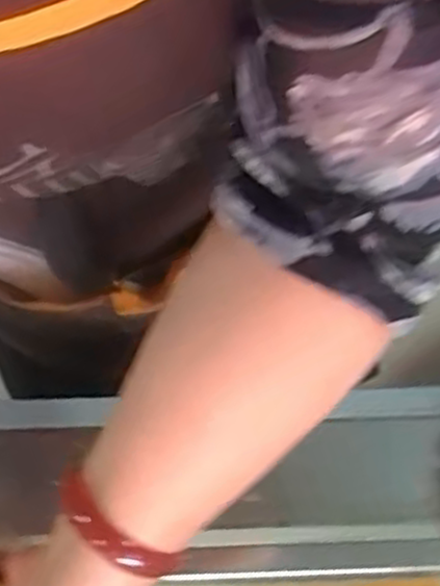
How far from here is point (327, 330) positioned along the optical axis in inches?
11.37

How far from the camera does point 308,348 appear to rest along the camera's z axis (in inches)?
11.50

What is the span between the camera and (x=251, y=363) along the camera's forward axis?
301mm

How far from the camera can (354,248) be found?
281mm

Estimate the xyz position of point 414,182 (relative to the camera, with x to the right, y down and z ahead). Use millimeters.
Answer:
(60, -32, 259)

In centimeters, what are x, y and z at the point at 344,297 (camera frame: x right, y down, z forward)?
(4.3, 0.3, 28.4)

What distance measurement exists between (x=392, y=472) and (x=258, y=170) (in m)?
0.292

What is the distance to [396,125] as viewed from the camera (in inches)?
9.65

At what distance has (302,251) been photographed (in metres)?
0.286

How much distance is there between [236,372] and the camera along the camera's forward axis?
303mm

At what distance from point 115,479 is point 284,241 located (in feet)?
0.407

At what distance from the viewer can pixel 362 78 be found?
0.231m

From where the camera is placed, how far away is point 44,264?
0.488 m

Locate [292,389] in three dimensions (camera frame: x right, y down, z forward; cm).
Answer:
(2.7, 3.8, 29.9)
